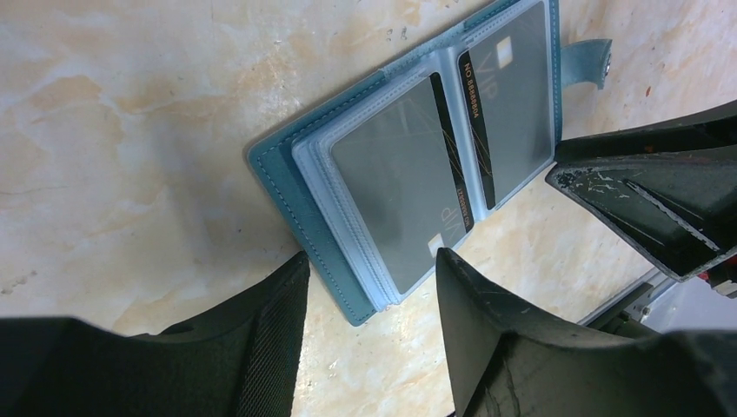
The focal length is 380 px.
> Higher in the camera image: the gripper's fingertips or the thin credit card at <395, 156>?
The thin credit card at <395, 156>.
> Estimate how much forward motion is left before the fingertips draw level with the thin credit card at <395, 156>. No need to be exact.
3 cm.
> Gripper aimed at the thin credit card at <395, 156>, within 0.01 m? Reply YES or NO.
NO.
